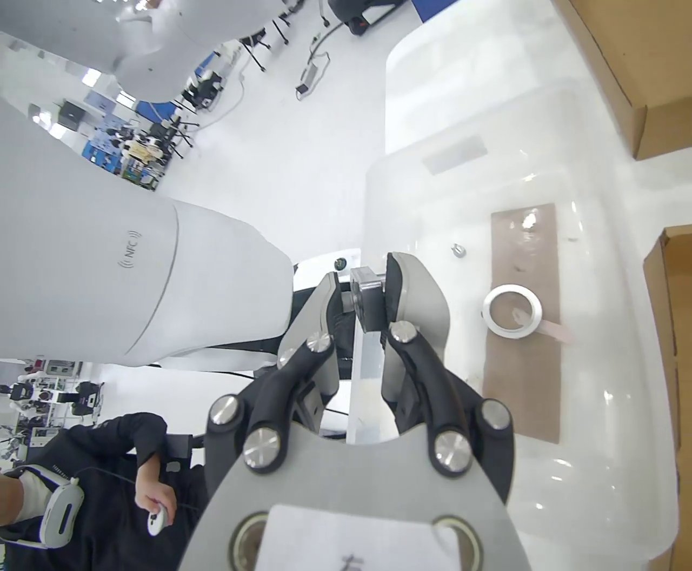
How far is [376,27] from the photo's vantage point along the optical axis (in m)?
1.964

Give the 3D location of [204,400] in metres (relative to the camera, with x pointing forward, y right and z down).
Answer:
(1.674, -1.029, 0.853)

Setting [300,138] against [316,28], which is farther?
[316,28]

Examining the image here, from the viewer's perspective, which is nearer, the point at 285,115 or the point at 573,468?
the point at 573,468

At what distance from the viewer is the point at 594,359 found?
20.3cm

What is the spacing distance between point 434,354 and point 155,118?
5.243m

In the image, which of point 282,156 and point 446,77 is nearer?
point 446,77

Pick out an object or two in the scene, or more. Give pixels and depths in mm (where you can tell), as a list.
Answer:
- brown cardboard strip (521,390): 225 mm
- small silver nut (458,251): 291 mm
- white ring (513,291)
- small grey metal block (367,303): 118 mm

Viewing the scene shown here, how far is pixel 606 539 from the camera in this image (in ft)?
0.538

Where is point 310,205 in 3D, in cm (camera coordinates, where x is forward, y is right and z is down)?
(177.4, -31.0, -47.2)

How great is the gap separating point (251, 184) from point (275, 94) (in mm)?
1081

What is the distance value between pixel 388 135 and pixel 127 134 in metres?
4.900

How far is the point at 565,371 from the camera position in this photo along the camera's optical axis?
0.211 metres

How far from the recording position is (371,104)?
1.721 metres

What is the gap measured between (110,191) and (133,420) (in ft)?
2.767

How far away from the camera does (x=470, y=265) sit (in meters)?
0.284

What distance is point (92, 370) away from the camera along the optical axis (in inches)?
131.02

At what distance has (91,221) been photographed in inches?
8.90
